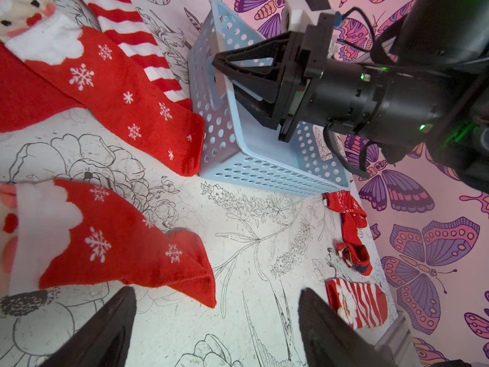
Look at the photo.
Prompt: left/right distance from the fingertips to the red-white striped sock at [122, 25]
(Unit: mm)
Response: 114 mm to the left

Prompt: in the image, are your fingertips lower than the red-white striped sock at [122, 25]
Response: Yes

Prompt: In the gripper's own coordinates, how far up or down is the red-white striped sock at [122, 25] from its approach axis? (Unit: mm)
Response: 132 mm up

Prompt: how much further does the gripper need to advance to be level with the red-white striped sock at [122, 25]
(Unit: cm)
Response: About 23.7 cm

